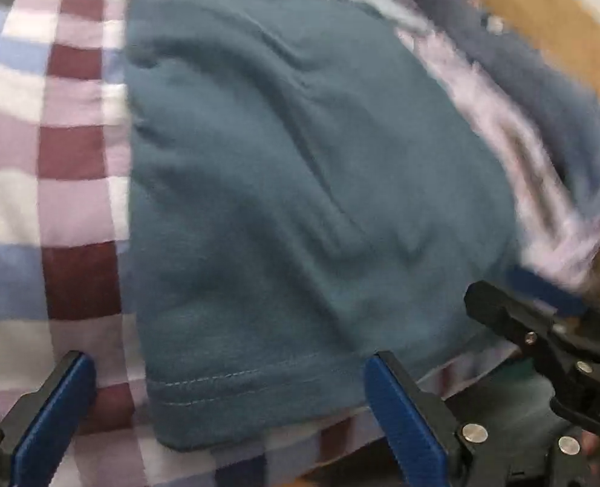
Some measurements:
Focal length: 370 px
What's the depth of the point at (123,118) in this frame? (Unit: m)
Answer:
0.127
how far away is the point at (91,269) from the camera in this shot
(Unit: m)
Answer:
0.102
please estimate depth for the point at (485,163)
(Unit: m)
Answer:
0.263
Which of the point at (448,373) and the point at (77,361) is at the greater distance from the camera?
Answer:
point at (448,373)
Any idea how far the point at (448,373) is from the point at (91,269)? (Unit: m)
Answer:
0.224
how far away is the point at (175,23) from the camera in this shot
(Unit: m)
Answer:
0.142
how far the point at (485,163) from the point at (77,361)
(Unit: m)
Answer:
0.291
